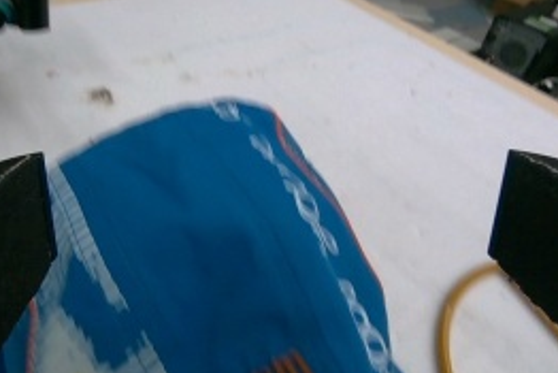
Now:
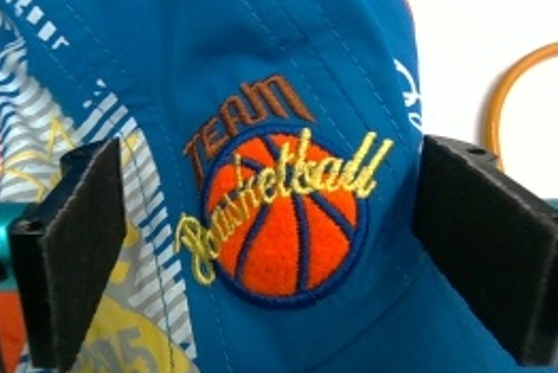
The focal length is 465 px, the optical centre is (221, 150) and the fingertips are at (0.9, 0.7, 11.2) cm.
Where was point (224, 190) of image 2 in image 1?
out of view
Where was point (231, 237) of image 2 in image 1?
out of view
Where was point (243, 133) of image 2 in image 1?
out of view
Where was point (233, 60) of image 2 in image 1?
[263, 336]
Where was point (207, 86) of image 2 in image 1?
[240, 353]
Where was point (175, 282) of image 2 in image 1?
out of view
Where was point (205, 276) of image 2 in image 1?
out of view
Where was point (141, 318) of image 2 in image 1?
out of view
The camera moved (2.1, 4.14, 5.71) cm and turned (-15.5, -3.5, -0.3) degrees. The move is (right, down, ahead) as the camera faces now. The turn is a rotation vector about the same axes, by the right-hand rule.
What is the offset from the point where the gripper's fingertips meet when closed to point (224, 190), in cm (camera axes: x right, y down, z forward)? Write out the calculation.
Match in image 1: out of view, so can't triangulate
Estimated depth ≈ 11.9 cm
Right of the camera = (x - centre x) × depth / focal length = (224 - 221) × 11.9 / 465 = 0.1 cm
Down from the camera = (y - centre y) × depth / focal length = (190 - 150) × 11.9 / 465 = 1.0 cm
Offset = (right, down, depth) - fingertips = (0.1, 1.0, 11.9) - (0.9, 0.7, 11.2) = (-0.8, 0.3, 0.7) cm
Between the fingers? maybe
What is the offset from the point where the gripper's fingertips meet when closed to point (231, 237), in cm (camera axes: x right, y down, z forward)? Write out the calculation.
Match in image 1: out of view, so can't triangulate
Estimated depth ≈ 11.8 cm
Right of the camera = (x - centre x) × depth / focal length = (231 - 221) × 11.8 / 465 = 0.3 cm
Down from the camera = (y - centre y) × depth / focal length = (237 - 150) × 11.8 / 465 = 2.2 cm
Offset = (right, down, depth) - fingertips = (0.3, 2.2, 11.8) - (0.9, 0.7, 11.2) = (-0.6, 1.5, 0.6) cm
Between the fingers? maybe
